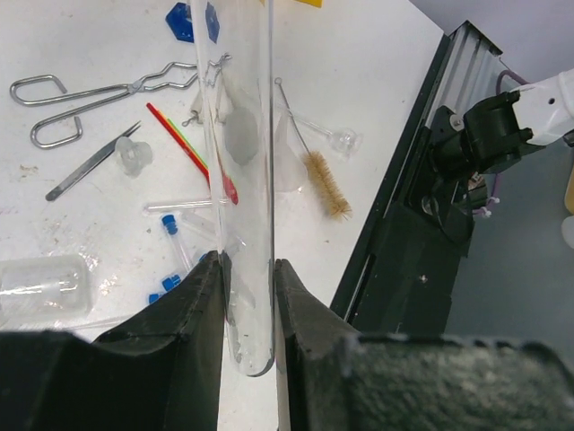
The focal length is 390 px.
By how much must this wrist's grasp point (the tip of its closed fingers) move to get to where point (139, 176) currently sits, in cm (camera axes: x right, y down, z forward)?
(-14.3, -6.0, 25.5)

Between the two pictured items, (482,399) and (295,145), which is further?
(295,145)

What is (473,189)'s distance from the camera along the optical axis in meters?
0.610

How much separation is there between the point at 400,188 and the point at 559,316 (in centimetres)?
35.0

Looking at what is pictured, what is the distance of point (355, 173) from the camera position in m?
0.530

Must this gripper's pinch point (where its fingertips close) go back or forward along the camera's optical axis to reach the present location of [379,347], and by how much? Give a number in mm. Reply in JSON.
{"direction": "back", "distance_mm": 115}

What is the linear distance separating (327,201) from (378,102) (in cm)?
19.7

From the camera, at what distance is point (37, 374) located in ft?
0.099

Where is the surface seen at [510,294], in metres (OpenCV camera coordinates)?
(0.337, 0.119, 0.601)

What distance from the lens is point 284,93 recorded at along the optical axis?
511 millimetres

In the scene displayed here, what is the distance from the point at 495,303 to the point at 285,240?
0.345 meters

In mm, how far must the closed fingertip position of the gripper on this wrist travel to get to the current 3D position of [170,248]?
273

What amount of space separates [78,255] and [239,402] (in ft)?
0.716

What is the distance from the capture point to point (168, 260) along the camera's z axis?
0.395 metres

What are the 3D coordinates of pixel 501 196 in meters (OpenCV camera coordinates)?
(0.347, -0.031, 0.647)

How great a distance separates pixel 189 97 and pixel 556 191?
2.161 ft

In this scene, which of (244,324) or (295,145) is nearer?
(244,324)

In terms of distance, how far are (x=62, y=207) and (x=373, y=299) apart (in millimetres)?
368

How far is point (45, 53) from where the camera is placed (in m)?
0.392

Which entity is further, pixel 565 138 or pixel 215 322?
pixel 565 138

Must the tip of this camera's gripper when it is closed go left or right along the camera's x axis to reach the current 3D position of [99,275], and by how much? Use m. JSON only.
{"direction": "left", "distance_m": 0.168}

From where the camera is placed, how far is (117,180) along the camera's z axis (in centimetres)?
39.3

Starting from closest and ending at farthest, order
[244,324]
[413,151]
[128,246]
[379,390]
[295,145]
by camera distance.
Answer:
1. [379,390]
2. [244,324]
3. [128,246]
4. [295,145]
5. [413,151]

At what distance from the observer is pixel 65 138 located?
0.380 m

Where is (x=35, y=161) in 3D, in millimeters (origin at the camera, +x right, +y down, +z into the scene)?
(-246, -53, 363)

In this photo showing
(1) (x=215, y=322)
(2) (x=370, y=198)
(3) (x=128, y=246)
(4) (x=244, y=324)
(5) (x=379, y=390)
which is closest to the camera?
(5) (x=379, y=390)

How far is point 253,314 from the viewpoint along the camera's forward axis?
12.3 centimetres
